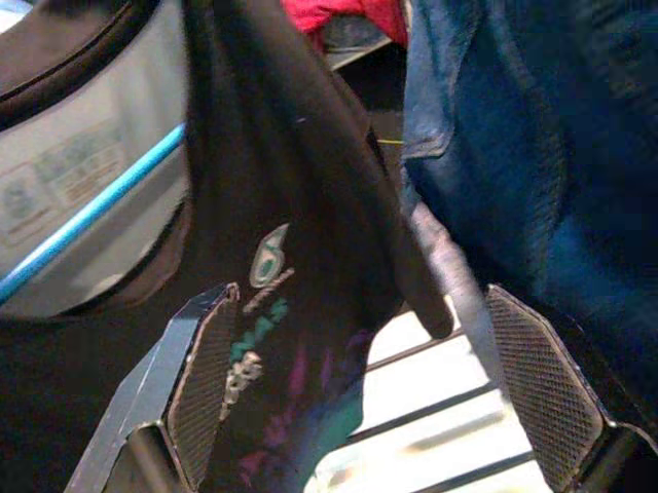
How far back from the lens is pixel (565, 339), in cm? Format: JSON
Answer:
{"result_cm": 8.3}
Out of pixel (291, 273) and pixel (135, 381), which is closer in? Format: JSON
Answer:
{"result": "pixel (135, 381)"}
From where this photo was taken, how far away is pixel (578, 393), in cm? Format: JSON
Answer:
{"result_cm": 7.5}
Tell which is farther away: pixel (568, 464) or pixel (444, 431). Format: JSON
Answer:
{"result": "pixel (444, 431)"}
